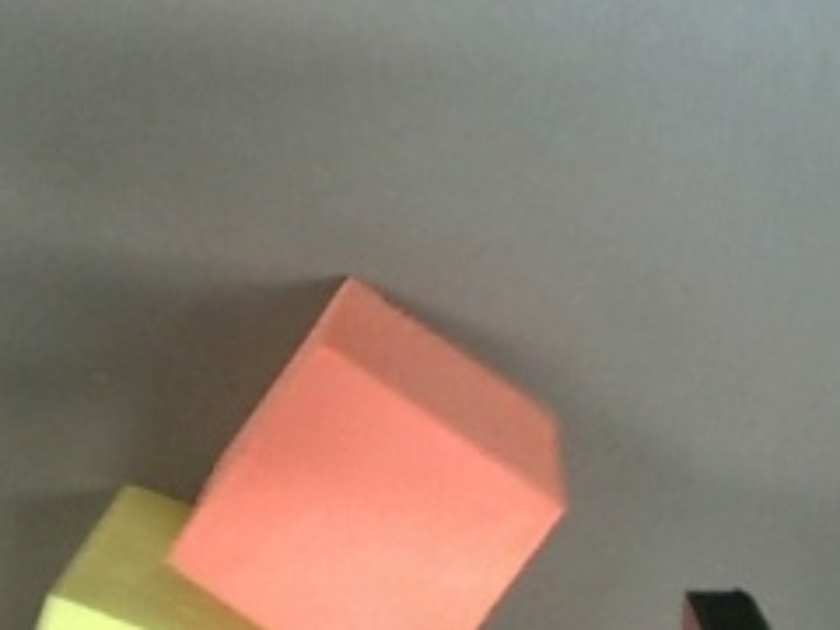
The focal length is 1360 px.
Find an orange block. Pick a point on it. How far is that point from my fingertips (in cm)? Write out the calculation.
Where the fingertips would meet: pixel (286, 614), depth ≈ 16.4 cm
Orange block: pixel (372, 495), depth ≈ 27.6 cm
Ahead = object depth - fingertip depth = 27.6 - 16.4 = 11.2 cm
Right of the fingertips ≈ 1.0 cm
Down from the fingertips ≈ 1.6 cm
Straight-line distance = √(ahead² + right² + down²) = √(11.2² + 1.0² + 1.6²) = 11.4 cm
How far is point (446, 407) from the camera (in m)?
0.286
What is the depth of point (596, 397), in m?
0.330
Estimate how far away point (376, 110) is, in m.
0.326
